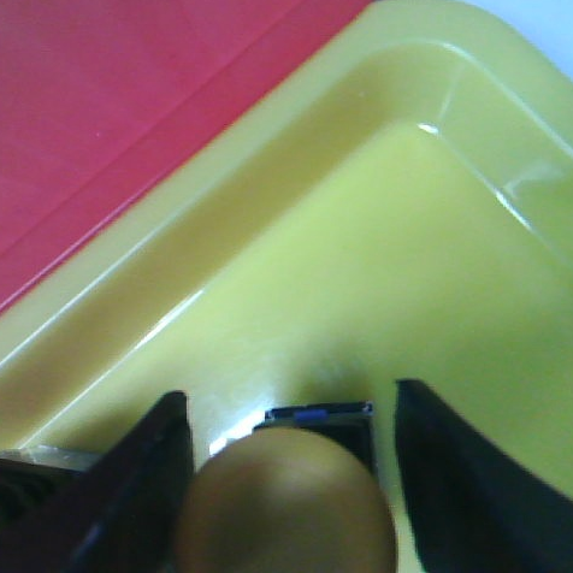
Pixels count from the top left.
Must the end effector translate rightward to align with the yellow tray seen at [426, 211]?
Yes

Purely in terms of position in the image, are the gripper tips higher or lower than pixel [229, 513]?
In the image, the gripper tips appear higher than pixel [229, 513].

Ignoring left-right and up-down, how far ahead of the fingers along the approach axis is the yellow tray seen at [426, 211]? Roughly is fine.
Around 0.08 m forward.

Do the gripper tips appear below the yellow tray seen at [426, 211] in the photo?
Yes.

